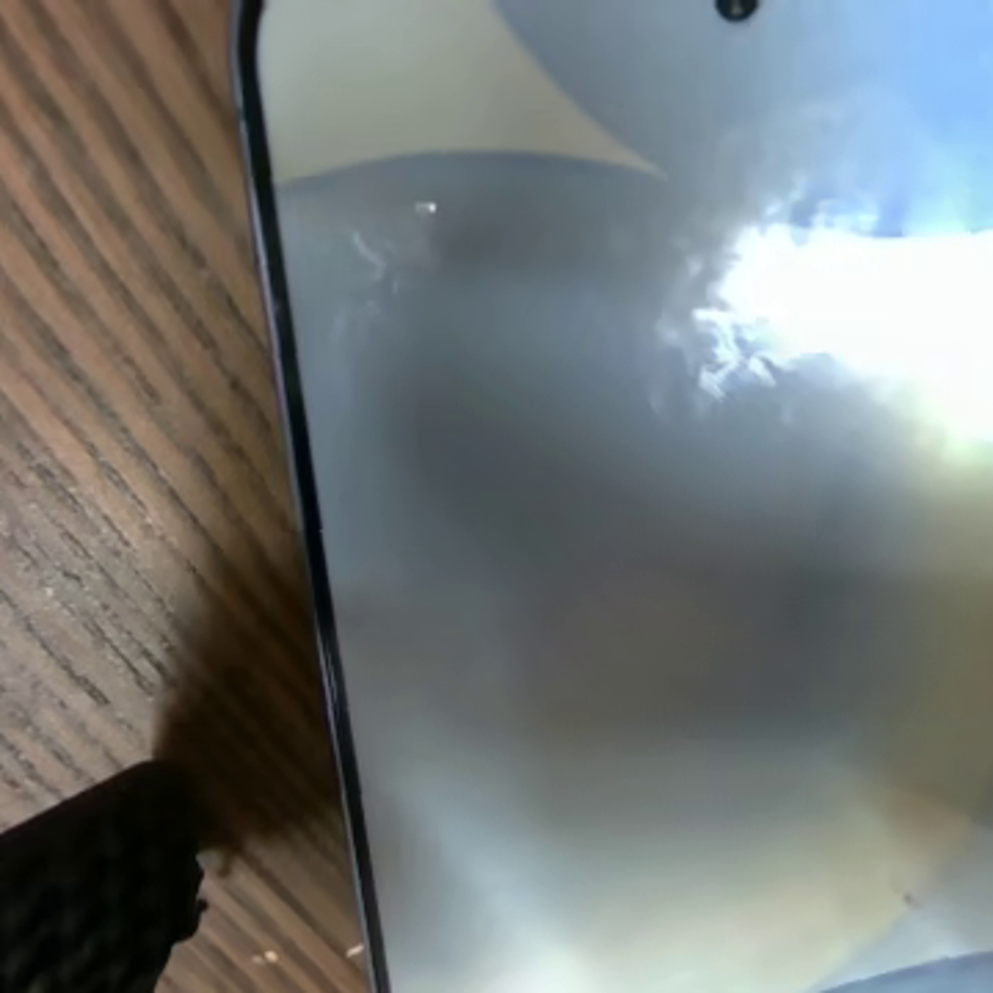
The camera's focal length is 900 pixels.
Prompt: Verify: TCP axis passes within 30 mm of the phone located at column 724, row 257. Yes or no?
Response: no

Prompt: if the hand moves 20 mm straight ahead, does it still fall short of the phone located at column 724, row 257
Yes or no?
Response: no

